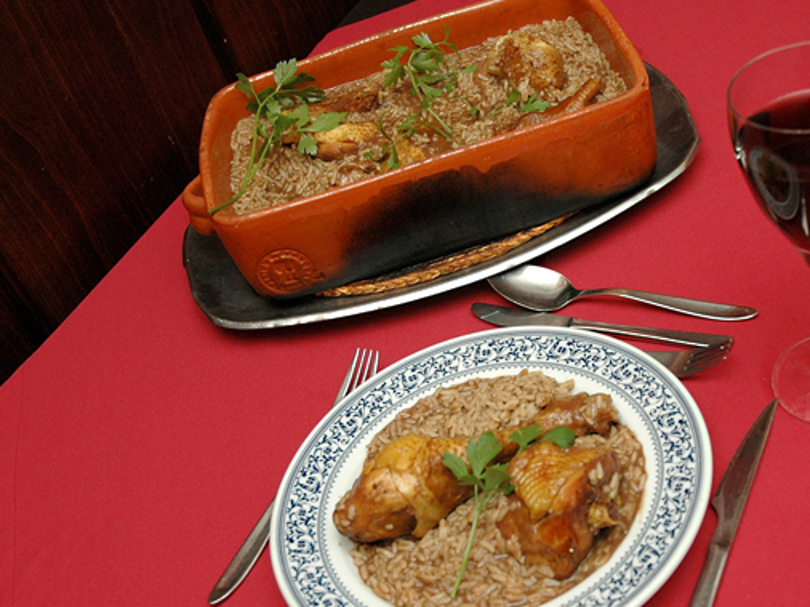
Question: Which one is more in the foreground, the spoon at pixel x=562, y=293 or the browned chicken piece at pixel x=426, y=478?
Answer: the browned chicken piece

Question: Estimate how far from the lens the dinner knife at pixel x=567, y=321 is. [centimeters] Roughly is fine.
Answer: 83 centimeters

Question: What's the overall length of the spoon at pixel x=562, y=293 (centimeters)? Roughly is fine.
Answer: 17 centimeters

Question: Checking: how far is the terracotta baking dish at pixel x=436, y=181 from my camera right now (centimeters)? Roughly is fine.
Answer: 87 centimeters

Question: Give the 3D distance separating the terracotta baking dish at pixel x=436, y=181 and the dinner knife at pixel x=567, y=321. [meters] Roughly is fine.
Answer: 0.13 meters

